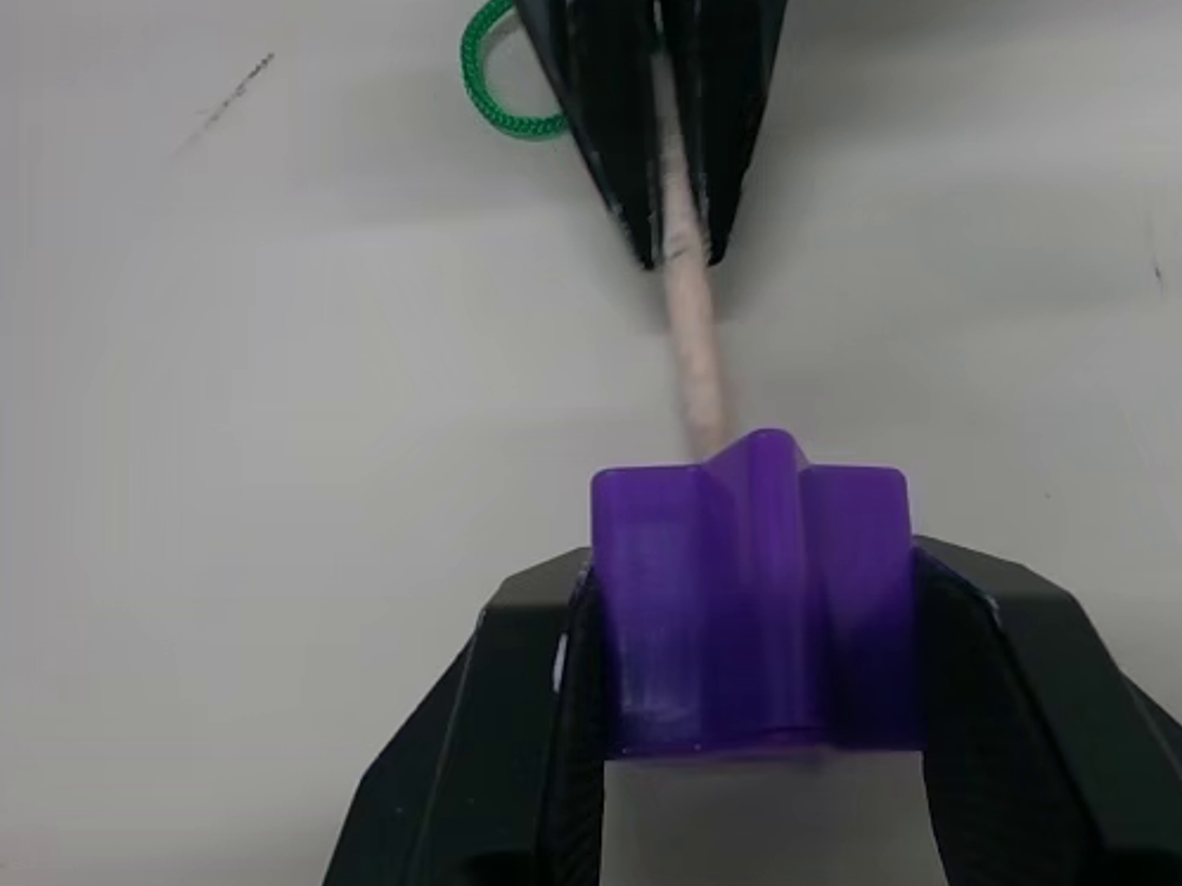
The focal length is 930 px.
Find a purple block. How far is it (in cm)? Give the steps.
Location: (754, 574)
Endpoints: (745, 438), (764, 750)
Size in pixels = sqrt((764 - 745)^2 + (750 - 438)^2) = 313 px
Actual size ≈ 2.7 cm
Depth = focal length * actual size / size in pixels = 930 * 2.7 / 313 = 8.0 cm
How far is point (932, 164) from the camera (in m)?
0.130
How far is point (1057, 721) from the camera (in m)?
0.064
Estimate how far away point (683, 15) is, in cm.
10.2
